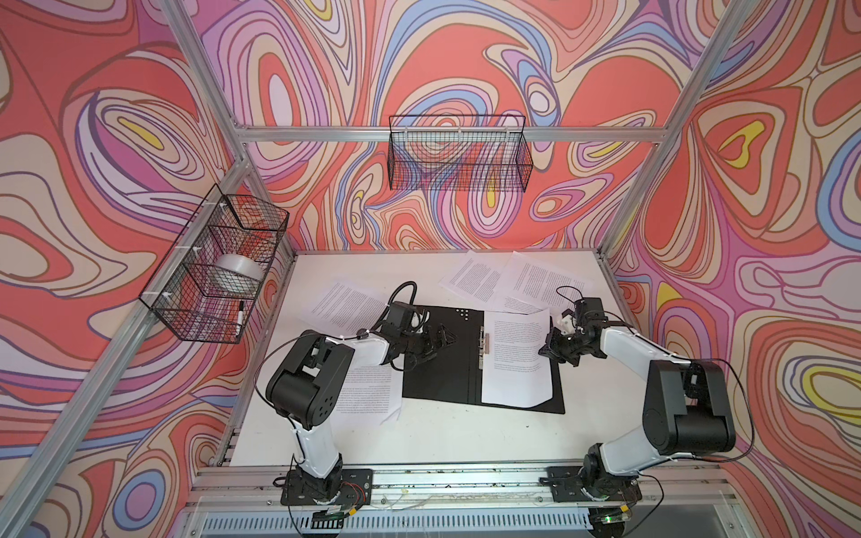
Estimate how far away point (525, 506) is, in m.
0.731
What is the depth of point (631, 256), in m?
1.130
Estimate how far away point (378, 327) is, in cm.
79.5
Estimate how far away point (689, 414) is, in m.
0.459
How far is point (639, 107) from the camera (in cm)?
90.8
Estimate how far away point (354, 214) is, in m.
1.149
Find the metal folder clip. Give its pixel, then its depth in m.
(484, 344), 0.978 m
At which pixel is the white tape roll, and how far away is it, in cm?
(232, 275), 70.9 cm
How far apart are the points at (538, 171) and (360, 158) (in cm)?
55.5
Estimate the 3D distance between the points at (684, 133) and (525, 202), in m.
0.457
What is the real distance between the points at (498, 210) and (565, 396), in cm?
63.5
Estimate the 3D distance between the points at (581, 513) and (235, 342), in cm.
83.7
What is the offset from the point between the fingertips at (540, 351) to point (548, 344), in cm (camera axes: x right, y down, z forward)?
-1.3, -3.8, -10.3
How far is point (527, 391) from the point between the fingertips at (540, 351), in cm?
11.8
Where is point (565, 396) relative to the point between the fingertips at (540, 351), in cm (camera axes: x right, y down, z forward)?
5.2, 11.0, -4.8
